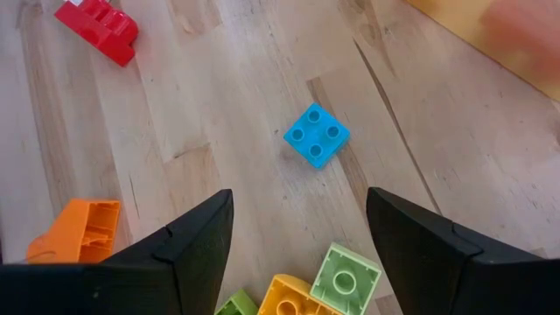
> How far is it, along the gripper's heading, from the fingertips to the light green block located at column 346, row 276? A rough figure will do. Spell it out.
Four centimetres
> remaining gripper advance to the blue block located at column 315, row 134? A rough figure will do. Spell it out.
Eight centimetres
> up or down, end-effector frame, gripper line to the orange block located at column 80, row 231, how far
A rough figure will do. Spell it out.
Seven centimetres down
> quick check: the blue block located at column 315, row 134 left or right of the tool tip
Right
